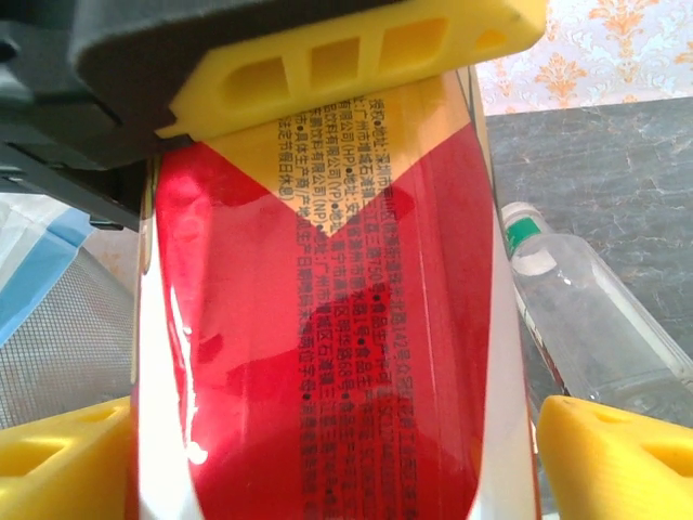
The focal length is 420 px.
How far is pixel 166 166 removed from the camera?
0.067 m

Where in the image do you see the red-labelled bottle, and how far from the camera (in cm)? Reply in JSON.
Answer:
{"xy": [326, 359], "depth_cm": 6.4}

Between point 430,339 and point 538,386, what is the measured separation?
0.266 metres

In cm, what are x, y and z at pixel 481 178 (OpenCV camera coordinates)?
(2.2, -1.3, 7.1)

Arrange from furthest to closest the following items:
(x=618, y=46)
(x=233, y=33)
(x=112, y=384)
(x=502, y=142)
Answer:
(x=502, y=142), (x=618, y=46), (x=112, y=384), (x=233, y=33)

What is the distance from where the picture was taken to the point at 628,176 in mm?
388

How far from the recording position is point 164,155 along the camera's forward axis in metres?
0.067

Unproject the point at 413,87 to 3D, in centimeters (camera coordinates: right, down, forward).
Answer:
(1.0, -2.8, 7.0)

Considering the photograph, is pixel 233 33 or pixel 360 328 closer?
pixel 233 33

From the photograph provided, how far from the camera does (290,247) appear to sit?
0.211 ft

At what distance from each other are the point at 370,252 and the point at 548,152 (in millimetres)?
471

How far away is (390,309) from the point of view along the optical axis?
0.216ft

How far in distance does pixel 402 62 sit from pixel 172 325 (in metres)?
0.051

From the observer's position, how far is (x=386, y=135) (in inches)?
2.66

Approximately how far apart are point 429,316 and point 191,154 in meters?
0.045

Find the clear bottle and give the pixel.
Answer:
[585, 314]

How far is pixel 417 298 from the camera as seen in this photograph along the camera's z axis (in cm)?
6.6

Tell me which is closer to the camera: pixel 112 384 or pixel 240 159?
pixel 240 159

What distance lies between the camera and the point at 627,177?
0.388 metres
